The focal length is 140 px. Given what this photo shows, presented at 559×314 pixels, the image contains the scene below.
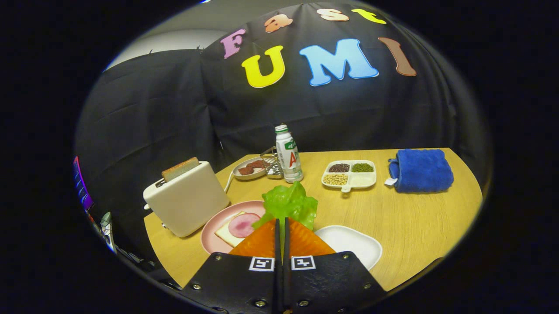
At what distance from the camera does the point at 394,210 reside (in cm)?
23.2

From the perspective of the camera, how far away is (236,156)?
106.8 centimetres

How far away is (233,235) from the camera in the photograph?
24.2cm

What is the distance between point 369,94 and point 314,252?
2.380ft

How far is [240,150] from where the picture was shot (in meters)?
1.016

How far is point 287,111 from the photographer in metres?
0.742

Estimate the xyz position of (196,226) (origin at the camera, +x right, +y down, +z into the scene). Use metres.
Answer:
(-0.234, 0.195, 0.295)

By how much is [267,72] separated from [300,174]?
71.5 centimetres

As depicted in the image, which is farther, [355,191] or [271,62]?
[271,62]

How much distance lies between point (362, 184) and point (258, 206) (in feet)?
0.923

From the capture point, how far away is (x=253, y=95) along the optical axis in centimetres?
79.1

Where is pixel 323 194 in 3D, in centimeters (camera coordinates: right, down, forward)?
(10.9, 9.8, 36.9)

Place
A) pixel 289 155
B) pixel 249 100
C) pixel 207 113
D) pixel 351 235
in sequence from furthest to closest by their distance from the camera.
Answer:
pixel 207 113, pixel 249 100, pixel 289 155, pixel 351 235

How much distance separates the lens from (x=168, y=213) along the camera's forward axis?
23.6cm

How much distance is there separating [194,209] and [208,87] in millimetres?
1138

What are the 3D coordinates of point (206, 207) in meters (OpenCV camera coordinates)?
(-0.209, 0.139, 0.330)

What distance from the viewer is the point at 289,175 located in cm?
45.6

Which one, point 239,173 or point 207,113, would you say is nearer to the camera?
point 239,173

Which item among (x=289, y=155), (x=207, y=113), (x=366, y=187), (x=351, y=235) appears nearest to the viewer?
(x=351, y=235)

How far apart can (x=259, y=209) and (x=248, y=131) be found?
0.710 metres

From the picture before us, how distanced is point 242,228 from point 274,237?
0.637 feet

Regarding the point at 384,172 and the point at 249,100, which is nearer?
the point at 384,172

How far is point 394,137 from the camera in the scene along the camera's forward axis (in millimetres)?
535
